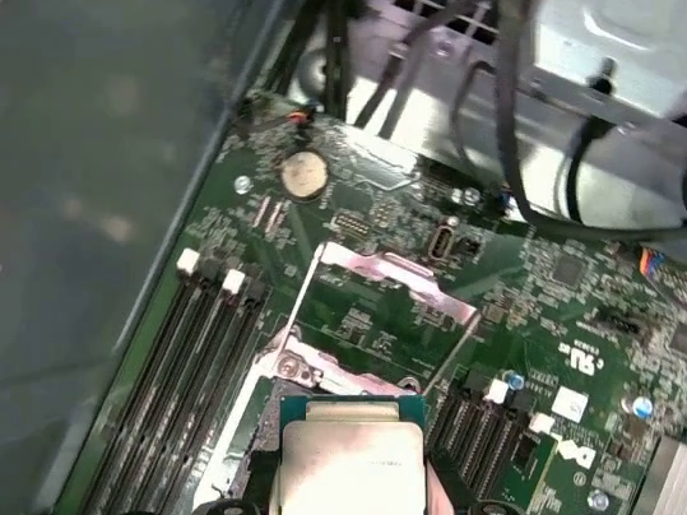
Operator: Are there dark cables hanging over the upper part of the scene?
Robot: Yes, there are.
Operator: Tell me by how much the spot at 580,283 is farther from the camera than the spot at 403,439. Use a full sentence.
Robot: The depth of the spot at 580,283 minus the depth of the spot at 403,439 comes out to 7.3 centimetres.
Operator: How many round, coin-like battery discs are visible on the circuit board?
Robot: There is one coin-like disc on the board.
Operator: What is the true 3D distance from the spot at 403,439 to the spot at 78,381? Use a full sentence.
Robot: The spot at 403,439 and the spot at 78,381 sit about 12.5 centimetres from each other.
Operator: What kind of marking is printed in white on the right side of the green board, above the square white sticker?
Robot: It is a white certification-style logo that looks like a backwards "UR" mark.
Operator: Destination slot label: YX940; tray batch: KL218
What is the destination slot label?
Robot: The destination slot label is YX940.
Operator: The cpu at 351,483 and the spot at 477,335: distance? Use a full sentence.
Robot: Taking depth into account, the cpu at 351,483 and the spot at 477,335 are 9.7 centimetres apart.
